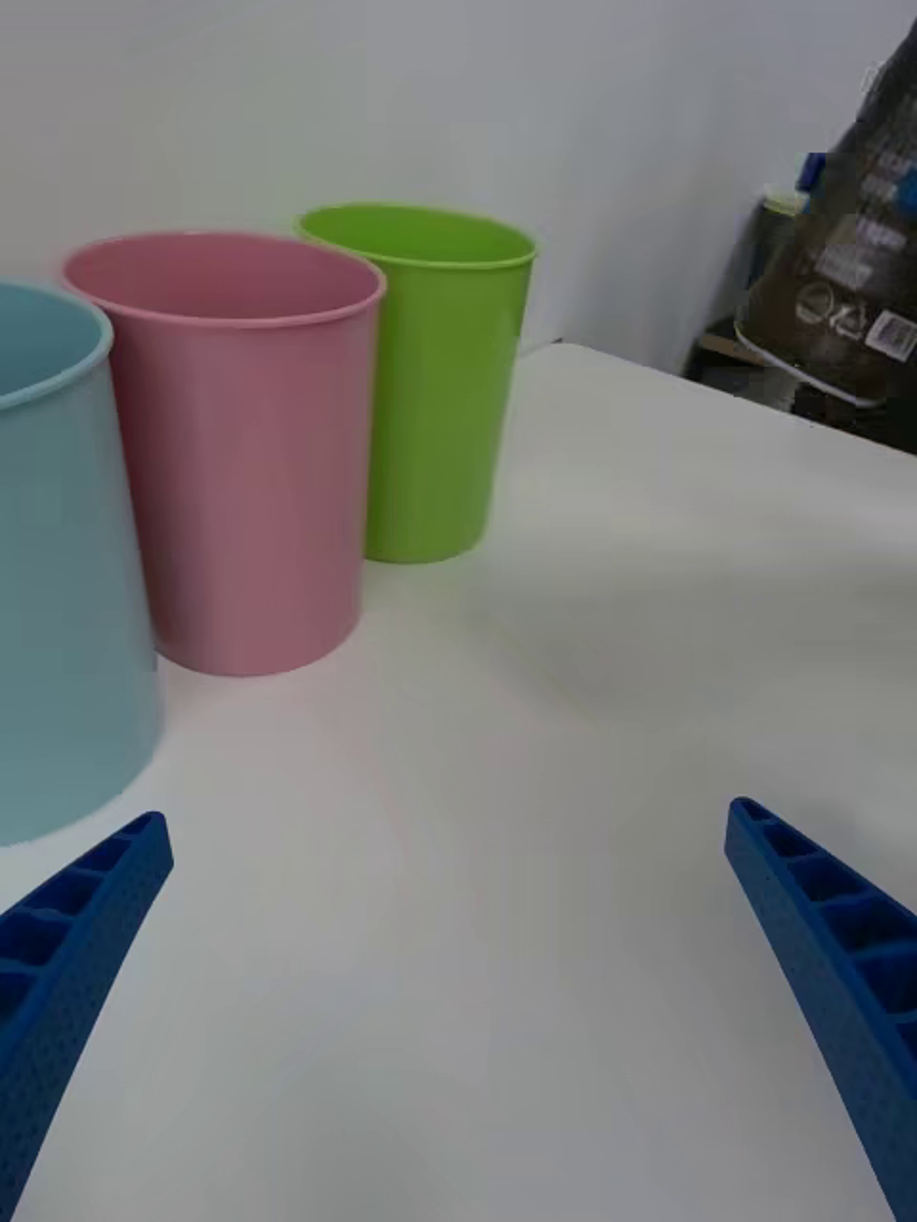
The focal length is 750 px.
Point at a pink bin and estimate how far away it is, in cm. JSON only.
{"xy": [243, 401], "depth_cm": 33.4}
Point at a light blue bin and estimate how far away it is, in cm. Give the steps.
Position in the image: (77, 663)
Edges: (80, 300), (80, 816)
Span in the image = 816 - 300 = 516 px
Real span ≈ 22.8 cm
Depth = focal length × real span / span in the image = 750 × 22.8 / 516 = 33.1 cm
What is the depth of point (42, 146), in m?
0.400
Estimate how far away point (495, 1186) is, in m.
0.267
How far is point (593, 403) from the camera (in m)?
0.838
